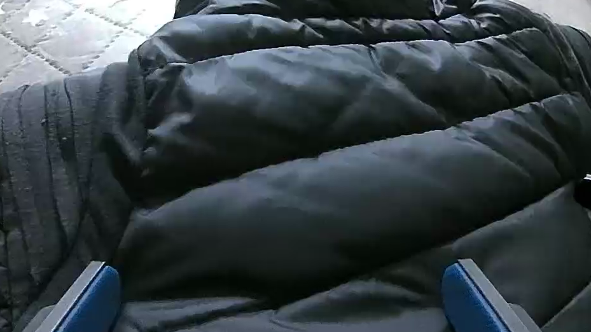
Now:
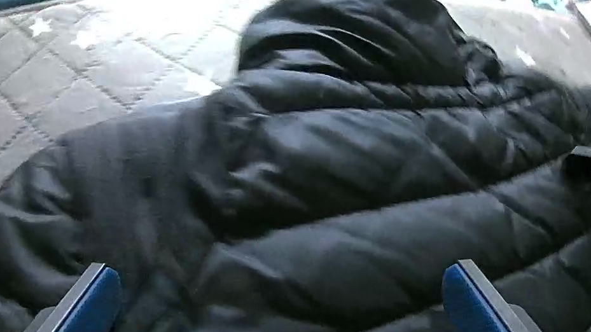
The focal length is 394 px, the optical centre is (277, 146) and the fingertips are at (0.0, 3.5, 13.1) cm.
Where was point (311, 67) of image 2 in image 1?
[242, 8]
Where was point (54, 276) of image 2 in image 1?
out of view
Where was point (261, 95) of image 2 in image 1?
[183, 42]
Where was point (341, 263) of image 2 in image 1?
[266, 222]
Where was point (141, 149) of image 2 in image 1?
[62, 110]
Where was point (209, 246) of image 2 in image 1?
[128, 210]
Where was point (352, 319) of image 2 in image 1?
[283, 285]
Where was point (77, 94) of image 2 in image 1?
[26, 70]
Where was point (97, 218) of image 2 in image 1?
[14, 182]
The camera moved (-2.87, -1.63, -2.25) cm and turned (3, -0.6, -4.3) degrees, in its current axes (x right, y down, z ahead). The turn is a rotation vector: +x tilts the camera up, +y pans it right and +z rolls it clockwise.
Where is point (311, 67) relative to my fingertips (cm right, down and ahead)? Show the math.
Same point in image 1: (242, 8)
Lens distortion: small
With the camera's turn undone = (242, 8) rotated by (-3, 0.6, 4.3) degrees = (256, 29)
Shift in x = 256 − 311 = -55 px
Pixels from centre = 256 − 277 = -21 px
Depth = (focal length × move right − pixels from centre × move ahead) / shift = (394 × (-2.87) − (-21) × (-2.25)) / (-55) = (-1130.78 − 47.25) / (-55) = -1178.03 / (-55) = 21.4 cm
Right of the camera = (x − centre x) × depth / focal length = (311 − 277) × 21.4 / 394 = 1.8 cm
Down from the camera = (y − centre y) × depth / focal length = (67 − 146) × 21.4 / 394 = -4.3 cm
Offset = (right, down, depth) − fingertips = (1.8, -4.3, 21.4) − (0.0, 3.5, 13.1) = (1.8, -7.8, 8.3) cm
If I closed now, would that point be between the fingertips? no
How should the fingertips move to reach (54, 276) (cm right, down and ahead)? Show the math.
Same point in image 1: out of view, so can't triangulate
Estimated depth ≈ 13.6 cm
Right of the camera ≈ -9.1 cm
Down from the camera ≈ 5.3 cm
Offset = (right, down, depth) − fingertips = (-9.1, 5.3, 13.6) − (0.0, 3.5, 13.1) = (-9.1, 1.8, 0.5) cm
If I closed now, would that point be between the fingertips? no
